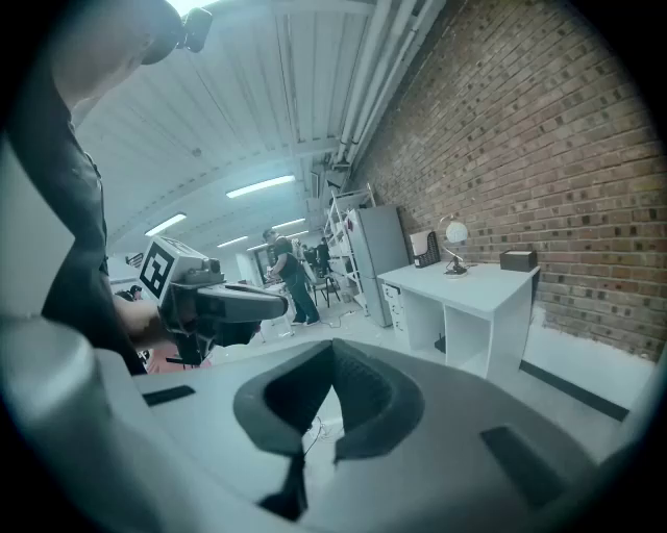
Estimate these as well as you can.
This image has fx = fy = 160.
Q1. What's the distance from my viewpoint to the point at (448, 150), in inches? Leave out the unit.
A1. 34.5

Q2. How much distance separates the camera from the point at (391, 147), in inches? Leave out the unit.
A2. 59.3

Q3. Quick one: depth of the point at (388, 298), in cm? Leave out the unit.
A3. 148.7

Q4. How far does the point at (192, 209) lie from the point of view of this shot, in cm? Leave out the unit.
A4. 270.2

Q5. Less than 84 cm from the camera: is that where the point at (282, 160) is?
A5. Nope

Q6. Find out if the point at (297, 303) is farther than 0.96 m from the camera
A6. Yep

